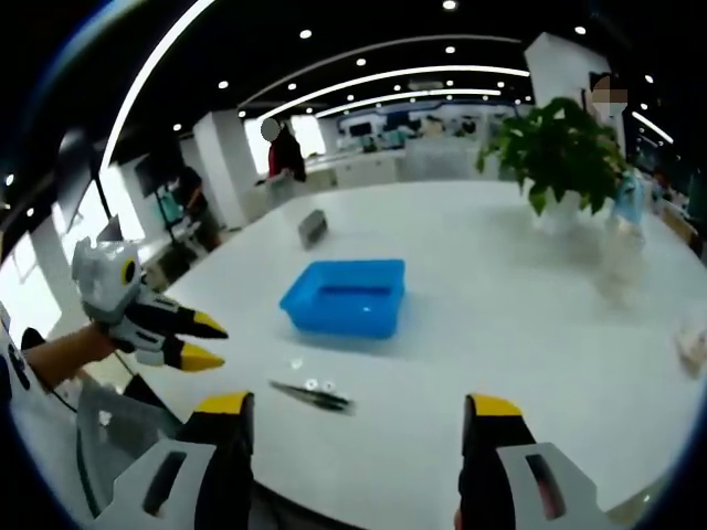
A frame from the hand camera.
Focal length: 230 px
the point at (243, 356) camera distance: 0.33 m
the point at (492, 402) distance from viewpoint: 0.08 m
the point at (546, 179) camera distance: 0.33 m
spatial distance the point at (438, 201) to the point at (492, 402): 0.76 m
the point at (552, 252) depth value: 0.37 m
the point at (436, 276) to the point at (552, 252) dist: 0.29 m
